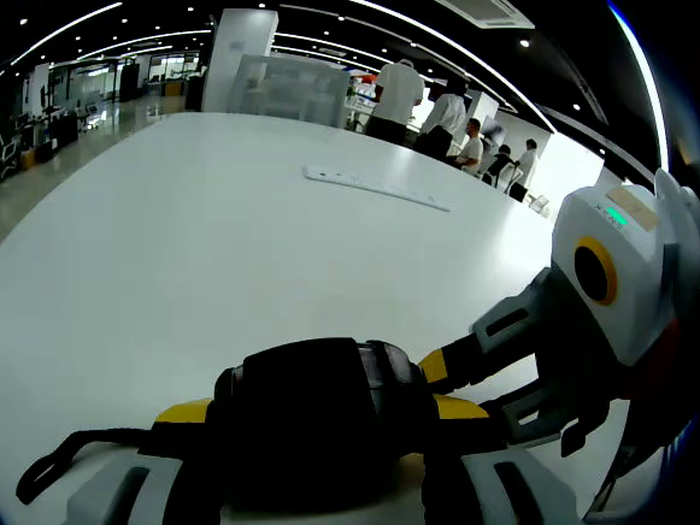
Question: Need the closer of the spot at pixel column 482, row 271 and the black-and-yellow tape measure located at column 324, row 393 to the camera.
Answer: The black-and-yellow tape measure located at column 324, row 393, by the look of it.

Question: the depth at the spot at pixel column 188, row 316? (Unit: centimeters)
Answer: 14.7 cm or so.

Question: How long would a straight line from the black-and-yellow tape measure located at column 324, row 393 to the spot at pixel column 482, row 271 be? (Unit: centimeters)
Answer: 31.5 cm

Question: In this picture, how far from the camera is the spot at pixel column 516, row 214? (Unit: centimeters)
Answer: Depth: 68.6 cm.

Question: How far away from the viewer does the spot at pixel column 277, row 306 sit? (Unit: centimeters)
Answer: Depth: 17.8 cm.

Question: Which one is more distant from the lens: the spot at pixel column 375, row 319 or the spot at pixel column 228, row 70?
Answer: The spot at pixel column 228, row 70 is farther.

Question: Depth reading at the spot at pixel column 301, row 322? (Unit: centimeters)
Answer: 17.4 cm.

